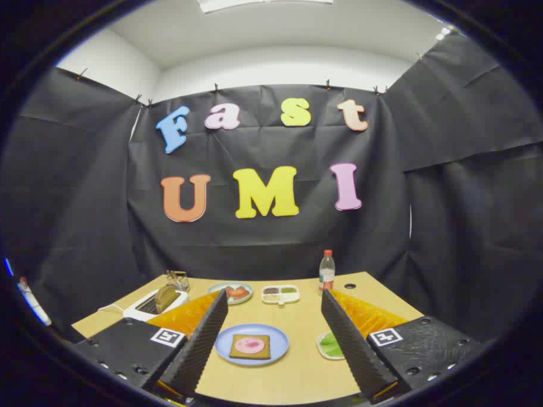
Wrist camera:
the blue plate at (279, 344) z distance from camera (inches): 14.8
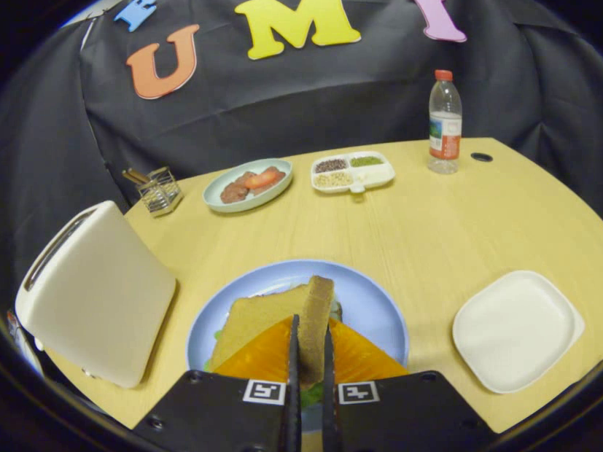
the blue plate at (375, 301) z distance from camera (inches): 8.0
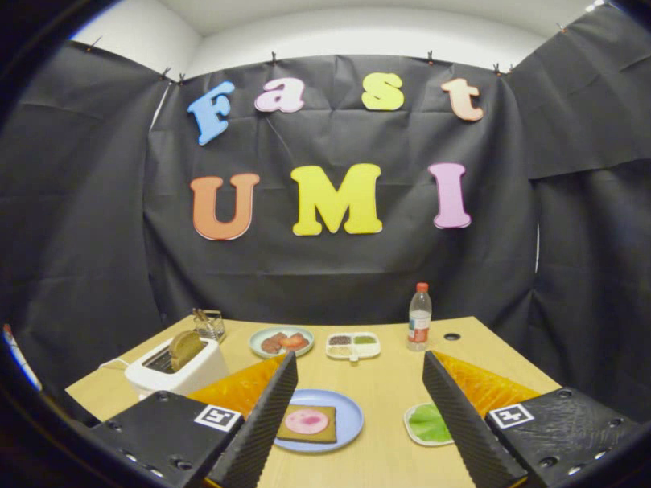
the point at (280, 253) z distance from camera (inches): 41.7
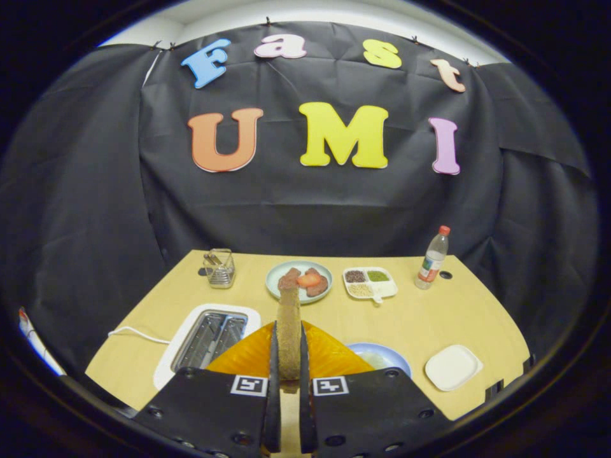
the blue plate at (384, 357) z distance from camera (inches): 12.6
